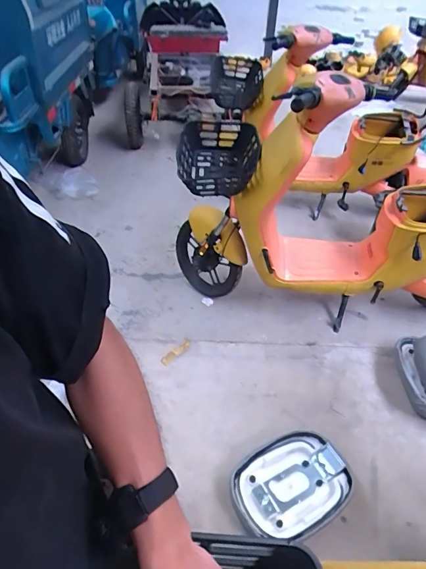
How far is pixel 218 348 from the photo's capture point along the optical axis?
213.8cm

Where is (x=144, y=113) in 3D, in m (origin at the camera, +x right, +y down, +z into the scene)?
(-0.363, -0.911, 2.184)

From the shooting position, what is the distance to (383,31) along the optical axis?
69.03 inches

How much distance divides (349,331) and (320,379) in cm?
39.0

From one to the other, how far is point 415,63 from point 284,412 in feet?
6.185

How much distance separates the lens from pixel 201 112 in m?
2.203

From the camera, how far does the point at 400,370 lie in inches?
80.29

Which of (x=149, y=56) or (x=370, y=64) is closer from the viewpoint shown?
(x=149, y=56)

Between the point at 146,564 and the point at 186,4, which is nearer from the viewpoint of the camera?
the point at 146,564

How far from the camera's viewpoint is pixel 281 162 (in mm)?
1392

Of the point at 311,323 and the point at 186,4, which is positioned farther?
the point at 311,323

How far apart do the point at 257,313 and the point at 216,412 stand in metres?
0.685

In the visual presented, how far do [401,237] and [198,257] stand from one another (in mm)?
932

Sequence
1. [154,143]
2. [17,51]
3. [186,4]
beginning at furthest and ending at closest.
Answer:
[154,143]
[186,4]
[17,51]

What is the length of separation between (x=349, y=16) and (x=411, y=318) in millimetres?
1579

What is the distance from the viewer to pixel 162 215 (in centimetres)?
253.8

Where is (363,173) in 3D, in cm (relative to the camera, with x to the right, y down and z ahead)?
(84.0, -62.0, 228.7)

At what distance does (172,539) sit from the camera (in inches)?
15.80

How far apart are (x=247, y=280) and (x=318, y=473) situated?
119.7cm

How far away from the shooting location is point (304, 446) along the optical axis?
66.58 inches

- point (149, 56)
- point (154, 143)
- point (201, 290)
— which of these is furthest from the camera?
point (154, 143)

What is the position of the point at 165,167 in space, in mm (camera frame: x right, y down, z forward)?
(-299, -732, 2565)

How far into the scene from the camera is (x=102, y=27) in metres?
1.791
